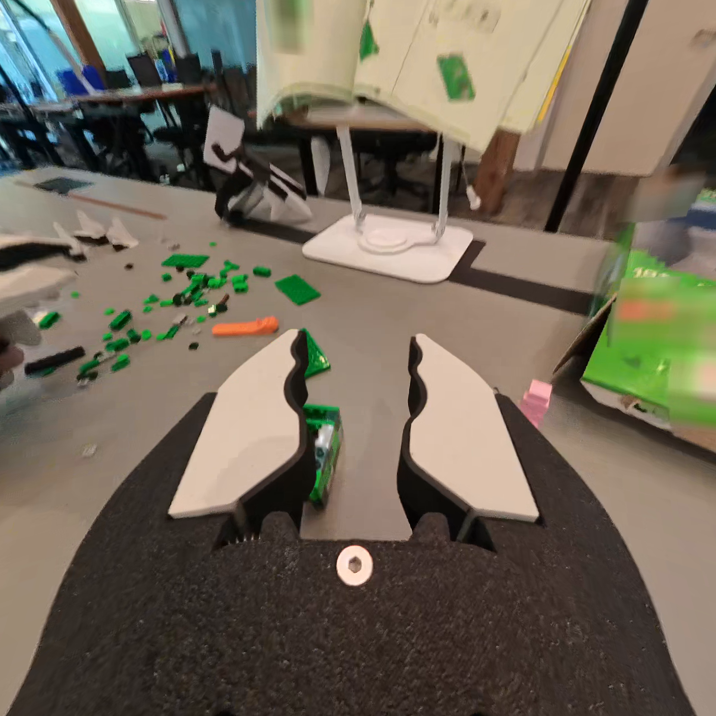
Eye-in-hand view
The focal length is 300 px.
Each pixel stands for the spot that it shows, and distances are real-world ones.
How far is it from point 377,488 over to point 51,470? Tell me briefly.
Just about 24.9 centimetres.
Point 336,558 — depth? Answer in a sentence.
It's 5.0 centimetres away.
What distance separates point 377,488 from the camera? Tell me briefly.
20.5 centimetres.
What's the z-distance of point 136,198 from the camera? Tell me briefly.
Looks like 81.3 centimetres.
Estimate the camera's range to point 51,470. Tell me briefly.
22.9 centimetres from the camera.
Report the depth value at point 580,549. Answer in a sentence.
Point 580,549 sits about 5.6 centimetres away.
